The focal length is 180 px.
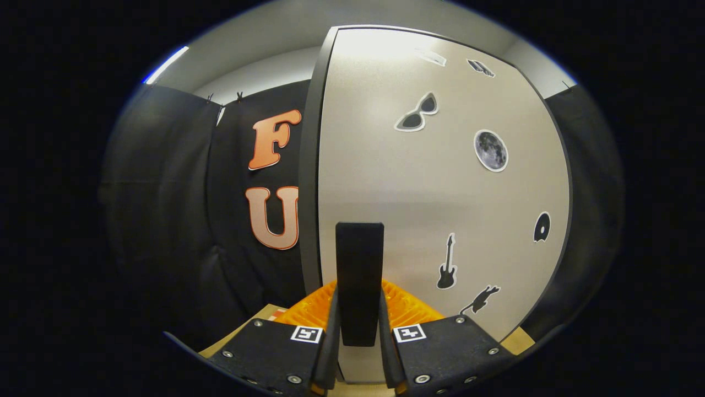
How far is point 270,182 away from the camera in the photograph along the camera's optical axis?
2.336ft

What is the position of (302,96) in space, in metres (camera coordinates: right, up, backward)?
(-0.284, 0.645, -0.738)

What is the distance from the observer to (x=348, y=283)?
109 millimetres

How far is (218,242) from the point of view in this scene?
702mm

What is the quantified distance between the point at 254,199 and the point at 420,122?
2.566 feet

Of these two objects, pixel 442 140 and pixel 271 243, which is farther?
pixel 271 243

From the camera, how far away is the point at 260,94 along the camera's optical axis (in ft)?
2.53

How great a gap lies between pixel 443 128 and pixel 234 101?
1312 mm

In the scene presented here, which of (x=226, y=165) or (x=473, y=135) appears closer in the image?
(x=473, y=135)

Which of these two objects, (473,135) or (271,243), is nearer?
(473,135)

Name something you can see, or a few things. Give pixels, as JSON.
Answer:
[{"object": "tall black handle", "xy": [359, 264]}, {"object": "ceiling light", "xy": [165, 65]}]

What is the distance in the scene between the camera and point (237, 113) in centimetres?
76.7

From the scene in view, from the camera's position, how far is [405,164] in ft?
0.50

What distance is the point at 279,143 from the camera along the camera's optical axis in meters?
0.72

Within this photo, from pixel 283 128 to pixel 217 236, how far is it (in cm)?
69.8

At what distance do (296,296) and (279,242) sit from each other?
31.7 cm

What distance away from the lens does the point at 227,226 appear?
733mm

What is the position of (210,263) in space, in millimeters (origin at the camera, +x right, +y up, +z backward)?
(-744, -337, -637)
